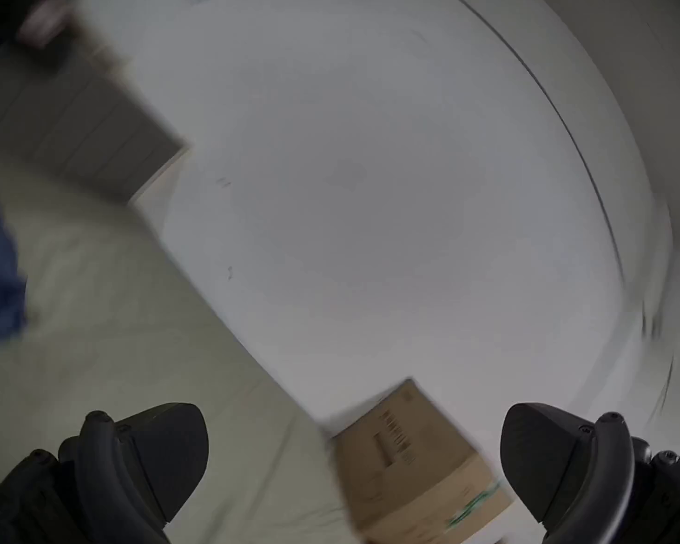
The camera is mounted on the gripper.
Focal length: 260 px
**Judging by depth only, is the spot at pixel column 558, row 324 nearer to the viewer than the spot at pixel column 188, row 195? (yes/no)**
No.

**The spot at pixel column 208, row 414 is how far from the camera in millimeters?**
547 mm.

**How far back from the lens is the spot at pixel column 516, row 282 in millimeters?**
1269 mm.

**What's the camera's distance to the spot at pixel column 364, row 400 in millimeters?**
1181 mm.

